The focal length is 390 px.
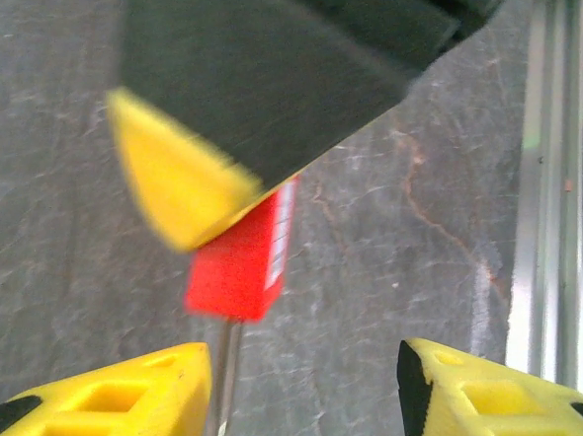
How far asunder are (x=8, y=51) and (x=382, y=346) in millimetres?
394

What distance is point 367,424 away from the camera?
0.751ft

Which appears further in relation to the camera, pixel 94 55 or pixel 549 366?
pixel 94 55

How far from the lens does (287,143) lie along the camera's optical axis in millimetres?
71

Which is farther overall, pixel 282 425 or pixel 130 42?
pixel 282 425

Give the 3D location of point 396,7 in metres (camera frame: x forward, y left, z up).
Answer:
(0.065, -0.018, 0.036)

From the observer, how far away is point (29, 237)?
279 mm

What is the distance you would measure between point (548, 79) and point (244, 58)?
13.51 inches

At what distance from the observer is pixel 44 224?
0.282 meters

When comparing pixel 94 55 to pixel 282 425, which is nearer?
pixel 282 425

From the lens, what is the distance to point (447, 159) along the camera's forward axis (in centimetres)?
28.8

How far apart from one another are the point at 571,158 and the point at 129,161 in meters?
0.322

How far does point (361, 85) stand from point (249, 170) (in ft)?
0.083

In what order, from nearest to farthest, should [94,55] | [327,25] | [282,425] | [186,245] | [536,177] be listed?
[327,25], [186,245], [282,425], [536,177], [94,55]

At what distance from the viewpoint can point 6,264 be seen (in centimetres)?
27.2

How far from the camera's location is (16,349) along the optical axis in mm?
251

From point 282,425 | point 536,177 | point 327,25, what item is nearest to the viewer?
point 327,25

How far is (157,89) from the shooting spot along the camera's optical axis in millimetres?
72

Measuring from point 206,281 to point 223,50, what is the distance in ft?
0.182

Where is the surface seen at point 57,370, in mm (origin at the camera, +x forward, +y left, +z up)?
(246, 148, -97)

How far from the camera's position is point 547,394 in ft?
0.210

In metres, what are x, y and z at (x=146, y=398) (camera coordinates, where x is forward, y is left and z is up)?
(0.066, 0.025, -0.031)

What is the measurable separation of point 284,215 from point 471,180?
0.724 feet
